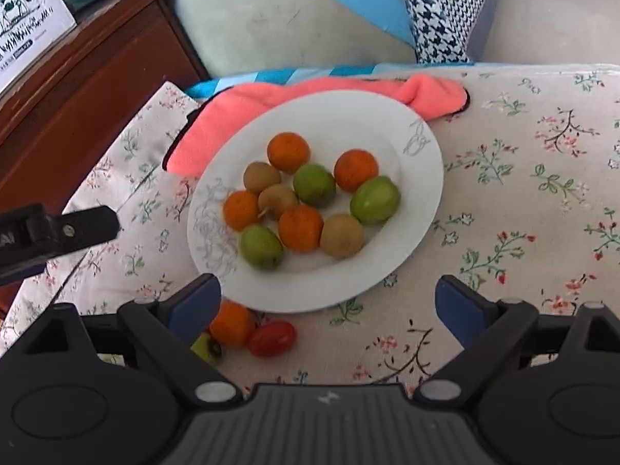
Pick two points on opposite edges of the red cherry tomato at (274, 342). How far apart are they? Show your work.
Real span ~ 2.2 cm
Edge pixels: (259, 326), (285, 353)
Span in the image = sqrt((285 - 259)**2 + (353 - 326)**2) = 37 px
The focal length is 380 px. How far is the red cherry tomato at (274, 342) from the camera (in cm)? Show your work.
Depth = focal length * real span / span in the image = 380 * 2.2 / 37 = 22.6 cm
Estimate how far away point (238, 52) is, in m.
0.498
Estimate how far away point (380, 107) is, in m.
0.311
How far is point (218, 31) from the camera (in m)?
0.481
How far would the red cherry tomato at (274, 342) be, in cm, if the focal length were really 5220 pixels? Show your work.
Depth = focal length * real span / span in the image = 5220 * 2.2 / 37 = 310.4 cm
